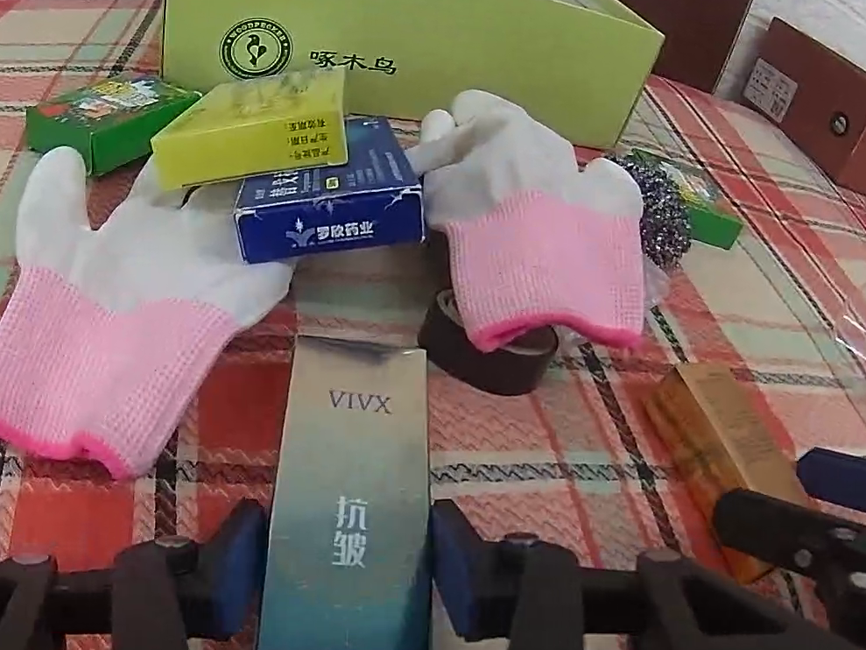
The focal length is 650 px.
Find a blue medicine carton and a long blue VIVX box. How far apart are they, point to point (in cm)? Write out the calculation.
Blue medicine carton: at (327, 203), depth ≈ 18.3 cm
Long blue VIVX box: at (358, 431), depth ≈ 15.3 cm
Offset across the image ≈ 6.2 cm
Depth offset = 18.3 - 15.3 = 3.0 cm
Total distance = √(offset across the image² + depth offset²) = √(6.2² + 3.0²) = 6.9 cm
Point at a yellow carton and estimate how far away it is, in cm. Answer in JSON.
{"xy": [253, 129], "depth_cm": 20.1}
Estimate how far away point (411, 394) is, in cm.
16.2
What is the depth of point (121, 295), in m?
0.187
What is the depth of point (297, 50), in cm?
29.5
